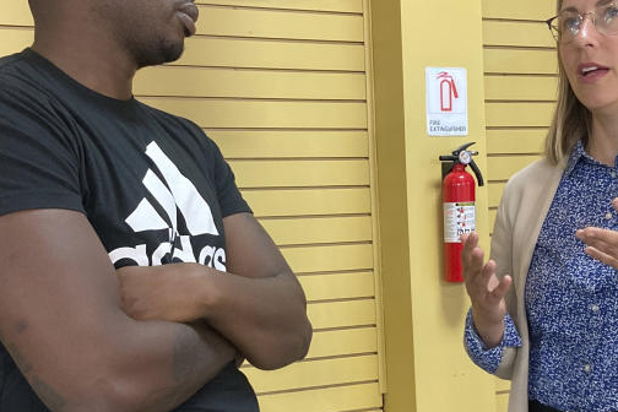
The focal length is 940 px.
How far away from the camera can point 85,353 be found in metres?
1.46

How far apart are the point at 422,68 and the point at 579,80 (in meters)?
1.71

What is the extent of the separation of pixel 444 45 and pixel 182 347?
2487 millimetres

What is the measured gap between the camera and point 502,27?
4.13 m

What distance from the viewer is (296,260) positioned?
372 cm

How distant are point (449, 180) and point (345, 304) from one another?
66 centimetres

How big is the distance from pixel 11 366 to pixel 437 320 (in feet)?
7.85

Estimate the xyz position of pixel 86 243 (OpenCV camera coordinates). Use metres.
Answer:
(-0.35, 0.06, 1.50)

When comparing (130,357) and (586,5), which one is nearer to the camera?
(130,357)

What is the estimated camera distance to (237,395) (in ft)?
5.63

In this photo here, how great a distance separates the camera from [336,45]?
3.82 metres

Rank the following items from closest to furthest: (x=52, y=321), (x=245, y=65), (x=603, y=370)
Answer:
(x=52, y=321) < (x=603, y=370) < (x=245, y=65)

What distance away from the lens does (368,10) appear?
3869 millimetres

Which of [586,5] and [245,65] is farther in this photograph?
[245,65]

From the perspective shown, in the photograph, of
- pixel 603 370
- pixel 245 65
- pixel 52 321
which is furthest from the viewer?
pixel 245 65

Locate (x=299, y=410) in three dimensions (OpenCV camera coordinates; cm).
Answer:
(-3, 80, 371)

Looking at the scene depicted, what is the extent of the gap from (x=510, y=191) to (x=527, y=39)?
6.95 feet

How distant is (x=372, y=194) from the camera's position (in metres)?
3.86

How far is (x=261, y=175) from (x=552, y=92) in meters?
1.48

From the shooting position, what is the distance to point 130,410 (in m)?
1.50

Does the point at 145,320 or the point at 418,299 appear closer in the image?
the point at 145,320

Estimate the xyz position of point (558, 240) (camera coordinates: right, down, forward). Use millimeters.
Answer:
(547, 77, 2030)

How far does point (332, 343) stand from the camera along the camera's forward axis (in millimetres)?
3785
